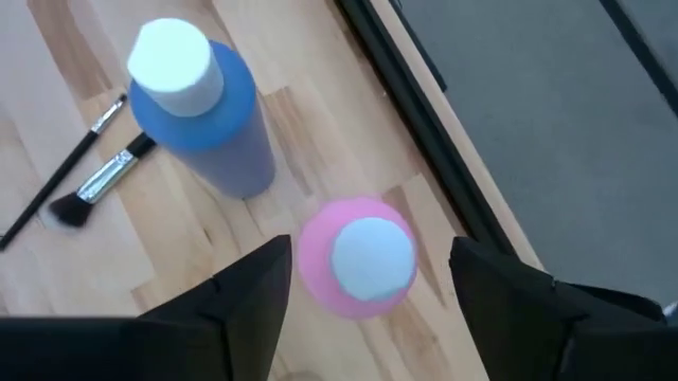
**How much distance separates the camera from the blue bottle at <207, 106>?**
Approx. 13.0 centimeters

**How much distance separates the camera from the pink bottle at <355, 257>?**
Approx. 11.1 centimeters

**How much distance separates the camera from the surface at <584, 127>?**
Approx. 126.1 centimeters

